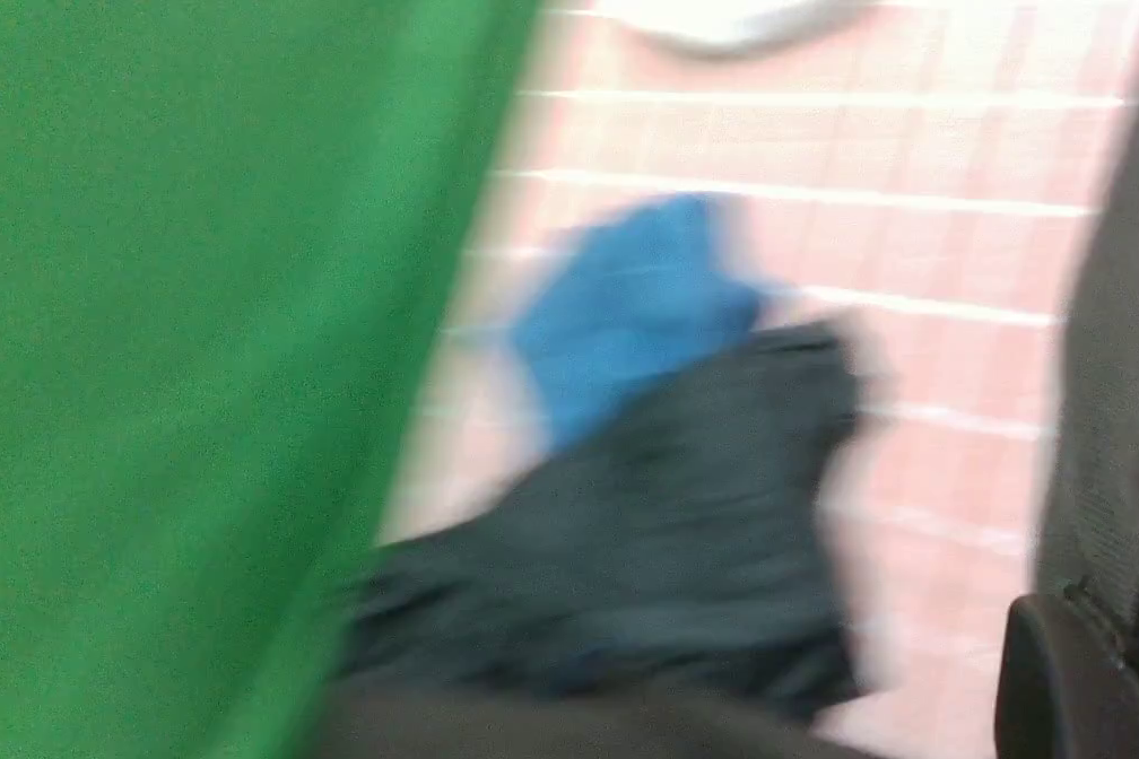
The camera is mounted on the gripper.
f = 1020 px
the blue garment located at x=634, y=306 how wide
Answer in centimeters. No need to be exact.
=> 13 cm
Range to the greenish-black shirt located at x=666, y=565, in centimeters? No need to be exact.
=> 46 cm
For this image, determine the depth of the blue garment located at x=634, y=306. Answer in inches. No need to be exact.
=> 20 in
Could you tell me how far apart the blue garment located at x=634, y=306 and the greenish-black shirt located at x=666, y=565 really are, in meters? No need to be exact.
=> 0.13 m
